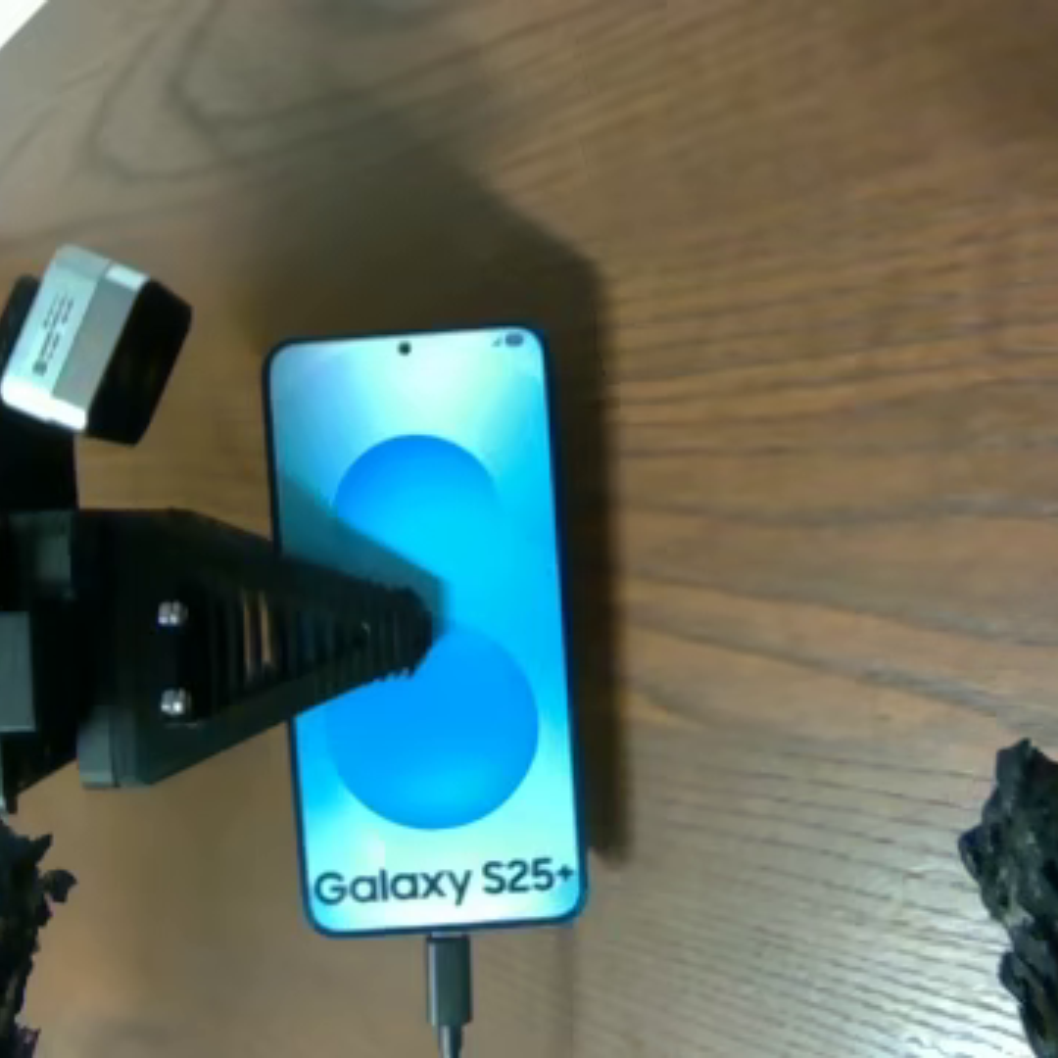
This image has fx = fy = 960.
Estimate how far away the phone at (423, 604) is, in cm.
24.9
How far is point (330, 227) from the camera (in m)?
0.345
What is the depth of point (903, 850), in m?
0.207
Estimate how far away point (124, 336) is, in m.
0.230
